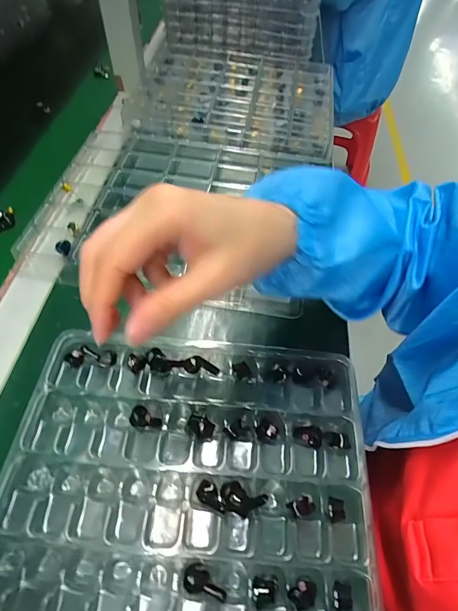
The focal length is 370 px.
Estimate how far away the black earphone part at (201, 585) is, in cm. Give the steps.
Opposite edges: (191, 563), (223, 603)
Actual size ≈ 3.2 cm
Apparent size = sqrt((223 - 191)^2 + (603 - 563)^2) = 51 px
Depth = focal length * actual size / apparent size = 370 * 3.2 / 51 = 23.2 cm
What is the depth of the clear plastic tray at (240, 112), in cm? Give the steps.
Opposite edges: (124, 105), (332, 129)
Actual size ≈ 33.6 cm
Apparent size = sqrt((332 - 124)^2 + (129 - 105)^2) = 209 px
Depth = focal length * actual size / apparent size = 370 * 33.6 / 209 = 59.5 cm
